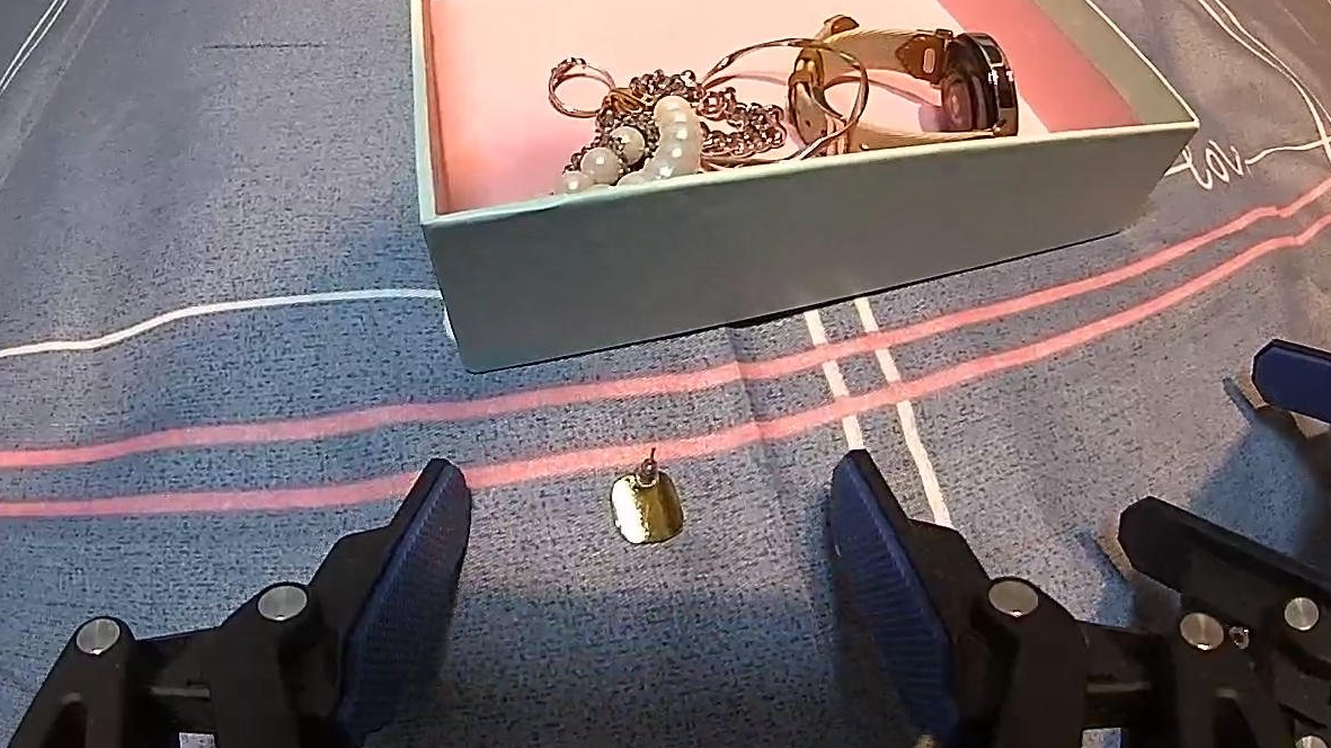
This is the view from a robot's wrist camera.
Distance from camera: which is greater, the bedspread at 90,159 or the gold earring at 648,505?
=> bedspread
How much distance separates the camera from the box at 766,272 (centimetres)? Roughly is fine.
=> 14
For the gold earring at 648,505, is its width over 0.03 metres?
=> Nope.
